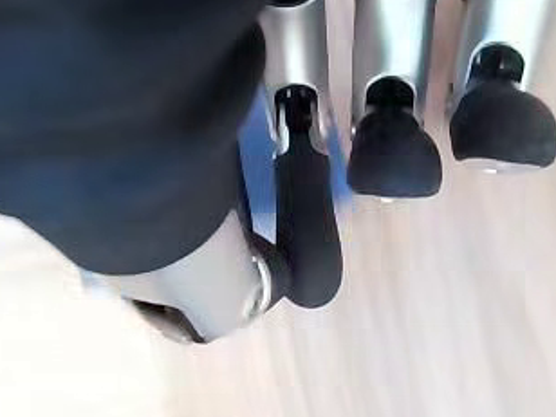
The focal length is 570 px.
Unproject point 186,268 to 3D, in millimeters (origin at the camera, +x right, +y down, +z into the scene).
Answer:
(-13, 9, 82)

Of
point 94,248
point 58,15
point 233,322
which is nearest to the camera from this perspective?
point 58,15

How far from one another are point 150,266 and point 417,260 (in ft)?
0.433

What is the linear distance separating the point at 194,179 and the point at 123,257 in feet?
0.052

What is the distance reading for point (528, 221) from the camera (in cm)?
16.0

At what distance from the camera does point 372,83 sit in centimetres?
12.8

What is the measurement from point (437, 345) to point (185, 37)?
6.38 inches

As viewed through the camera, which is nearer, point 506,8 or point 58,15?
point 58,15

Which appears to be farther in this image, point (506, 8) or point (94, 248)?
point (506, 8)

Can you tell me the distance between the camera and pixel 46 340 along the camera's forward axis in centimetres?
40.3

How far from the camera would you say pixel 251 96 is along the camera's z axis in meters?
0.070

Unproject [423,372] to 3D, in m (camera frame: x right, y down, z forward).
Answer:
(0.051, 0.058, 0.197)

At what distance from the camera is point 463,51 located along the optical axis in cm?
12.3

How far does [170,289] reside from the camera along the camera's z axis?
84 millimetres

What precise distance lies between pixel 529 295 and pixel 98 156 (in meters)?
0.140

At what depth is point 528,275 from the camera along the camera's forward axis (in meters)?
0.162

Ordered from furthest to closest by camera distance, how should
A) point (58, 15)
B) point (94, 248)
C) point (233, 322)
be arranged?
point (233, 322)
point (94, 248)
point (58, 15)

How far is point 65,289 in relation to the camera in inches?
16.21

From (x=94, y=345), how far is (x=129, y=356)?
0.027m

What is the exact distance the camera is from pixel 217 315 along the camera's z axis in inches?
3.70

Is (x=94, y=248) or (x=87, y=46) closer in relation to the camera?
(x=87, y=46)

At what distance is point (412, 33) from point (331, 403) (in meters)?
0.172

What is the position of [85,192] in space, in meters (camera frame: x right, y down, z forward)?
(-0.021, -0.002, 0.062)
